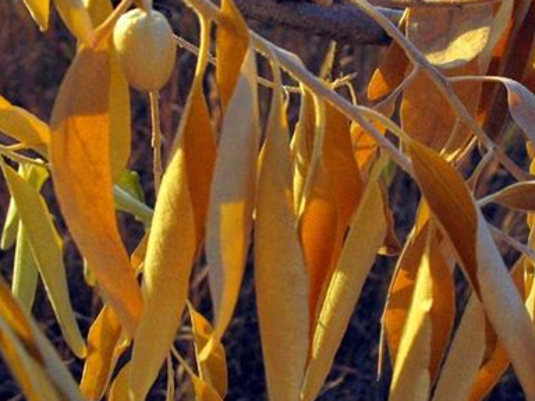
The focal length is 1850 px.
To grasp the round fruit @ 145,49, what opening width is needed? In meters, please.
0.009
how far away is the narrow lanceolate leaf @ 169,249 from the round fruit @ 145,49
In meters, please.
0.033
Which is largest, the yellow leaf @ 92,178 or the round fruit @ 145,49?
yellow leaf
